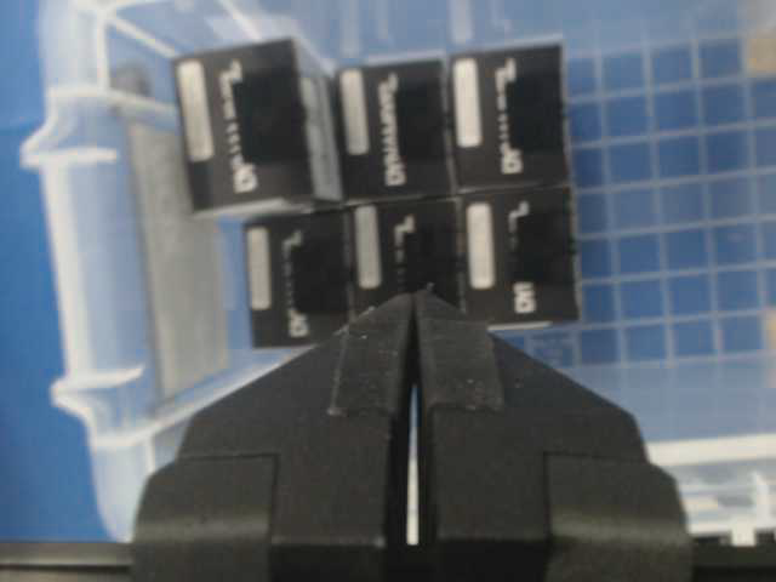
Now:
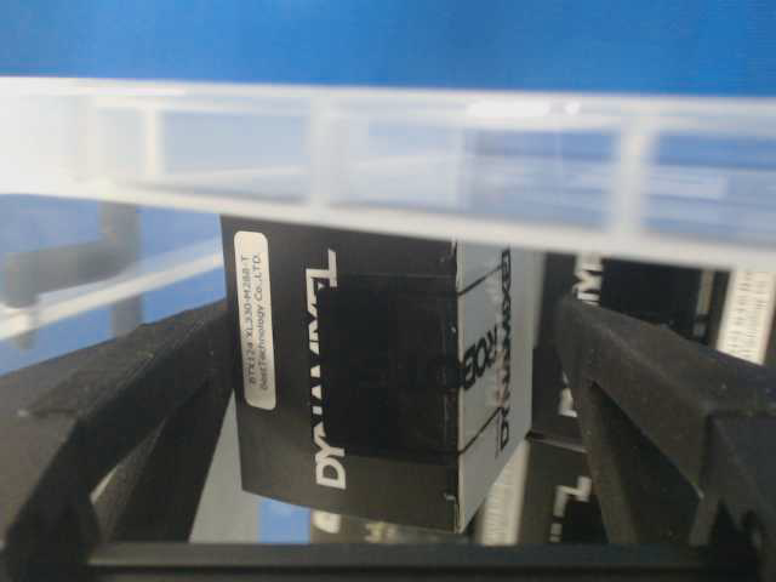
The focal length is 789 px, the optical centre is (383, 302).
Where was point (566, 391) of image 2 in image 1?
[385, 172]
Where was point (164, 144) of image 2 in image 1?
out of view
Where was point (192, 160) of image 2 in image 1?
out of view
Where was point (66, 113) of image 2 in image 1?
out of view
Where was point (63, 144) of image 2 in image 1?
out of view
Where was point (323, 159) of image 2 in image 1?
out of view
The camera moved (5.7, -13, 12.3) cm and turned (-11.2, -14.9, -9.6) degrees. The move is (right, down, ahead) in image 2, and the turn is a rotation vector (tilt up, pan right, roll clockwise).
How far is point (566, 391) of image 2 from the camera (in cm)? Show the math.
In image 1: (385, 172)
Lens distortion: small
Without the rotation = (385, 172) rotated by (11.2, 14.9, 9.6) degrees = (639, 18)
Parallax in y = 18 - 391 = -373 px
Pixels from centre = 18 - 302 = -284 px
Depth = (focal length * move down - pixels from centre * move ahead) / parallax = (789 * (-13) - (-284) * 12.3) / (-373) = (-10257 - (-3493.2)) / (-373) = -6763.8 / (-373) = 18.1 cm
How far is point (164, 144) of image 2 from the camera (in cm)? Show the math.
In image 1: out of view, so can't triangulate
Depth ~ 8.7 cm
